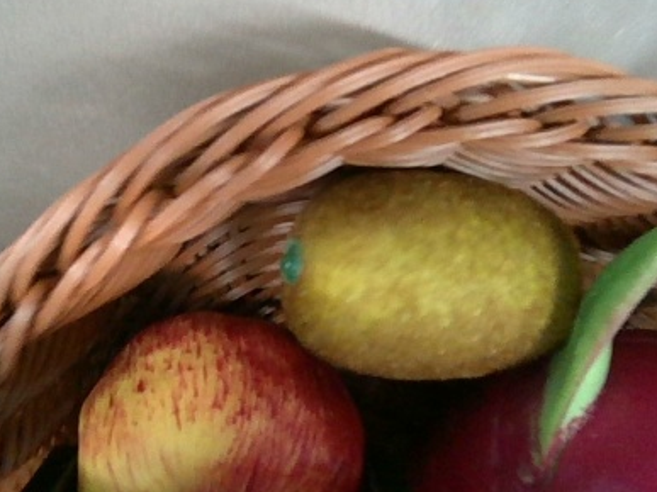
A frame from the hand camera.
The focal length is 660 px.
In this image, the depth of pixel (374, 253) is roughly five inches.
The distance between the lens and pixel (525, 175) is five inches.
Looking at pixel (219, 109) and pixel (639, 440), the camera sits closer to pixel (219, 109).
